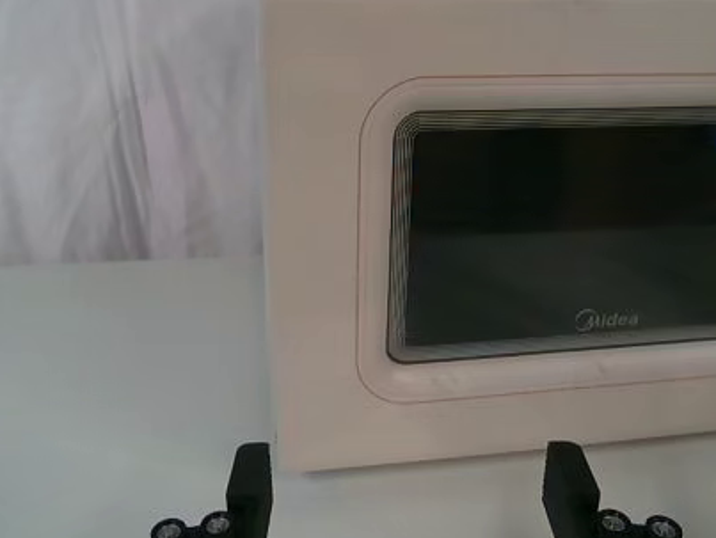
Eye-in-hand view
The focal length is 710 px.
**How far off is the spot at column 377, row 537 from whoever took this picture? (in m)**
0.355 m

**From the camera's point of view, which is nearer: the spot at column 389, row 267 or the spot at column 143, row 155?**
the spot at column 389, row 267

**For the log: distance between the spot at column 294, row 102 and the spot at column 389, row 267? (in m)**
0.087 m

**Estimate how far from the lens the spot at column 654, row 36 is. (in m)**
0.278 m

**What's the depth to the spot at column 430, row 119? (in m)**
0.285 m

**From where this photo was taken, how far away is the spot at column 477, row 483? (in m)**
0.385 m

